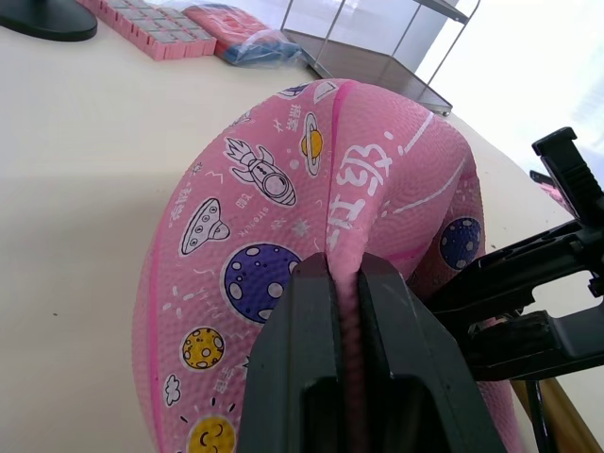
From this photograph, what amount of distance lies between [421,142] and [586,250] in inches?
2.50

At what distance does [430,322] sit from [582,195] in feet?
0.381

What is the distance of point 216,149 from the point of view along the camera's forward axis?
5.38 inches

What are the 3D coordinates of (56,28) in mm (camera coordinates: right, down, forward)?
(-231, -186, 341)

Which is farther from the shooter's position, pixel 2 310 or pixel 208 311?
pixel 2 310

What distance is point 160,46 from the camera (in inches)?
15.64

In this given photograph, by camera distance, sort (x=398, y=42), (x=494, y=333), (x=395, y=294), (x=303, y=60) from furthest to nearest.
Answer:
1. (x=398, y=42)
2. (x=303, y=60)
3. (x=494, y=333)
4. (x=395, y=294)

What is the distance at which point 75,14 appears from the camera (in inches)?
14.72

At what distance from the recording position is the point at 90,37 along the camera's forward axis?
1.220 feet

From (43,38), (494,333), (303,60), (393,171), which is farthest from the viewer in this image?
(303,60)

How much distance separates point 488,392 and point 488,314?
3.1 cm

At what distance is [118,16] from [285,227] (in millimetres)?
420

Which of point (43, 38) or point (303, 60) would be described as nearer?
point (43, 38)

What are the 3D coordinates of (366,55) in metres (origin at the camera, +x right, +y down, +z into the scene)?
(0.130, -0.350, 0.748)

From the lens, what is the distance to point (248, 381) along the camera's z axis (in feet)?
0.205

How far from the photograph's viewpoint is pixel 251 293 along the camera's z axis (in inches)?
4.30

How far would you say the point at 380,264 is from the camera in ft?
0.271

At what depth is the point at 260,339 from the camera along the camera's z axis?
2.69 inches

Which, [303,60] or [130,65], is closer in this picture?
[130,65]

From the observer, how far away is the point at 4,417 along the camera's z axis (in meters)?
0.145

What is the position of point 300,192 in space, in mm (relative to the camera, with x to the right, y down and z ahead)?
(-1, -11, 121)

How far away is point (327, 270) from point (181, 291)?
53 millimetres

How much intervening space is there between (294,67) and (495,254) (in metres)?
0.504
